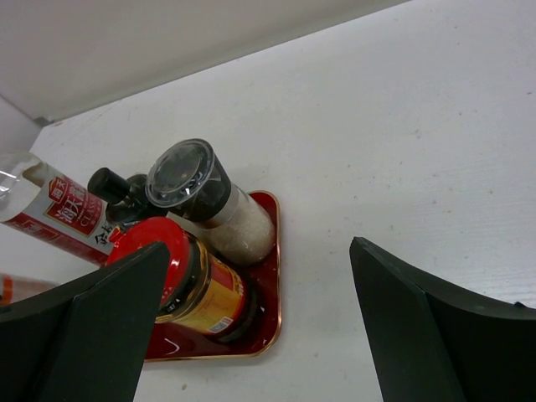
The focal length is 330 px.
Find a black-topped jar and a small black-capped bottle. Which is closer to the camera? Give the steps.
Black-topped jar: pixel (188, 183), depth ≈ 23.8 cm
Small black-capped bottle: pixel (129, 207), depth ≈ 28.0 cm
Compare the depths: 23.8 < 28.0
Answer: black-topped jar
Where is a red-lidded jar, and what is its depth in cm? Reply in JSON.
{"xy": [207, 299], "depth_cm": 22.9}
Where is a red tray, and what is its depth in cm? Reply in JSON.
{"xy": [173, 342], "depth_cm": 32.6}
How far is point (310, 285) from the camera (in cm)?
30.5
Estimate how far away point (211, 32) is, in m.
0.565
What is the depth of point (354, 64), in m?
0.433
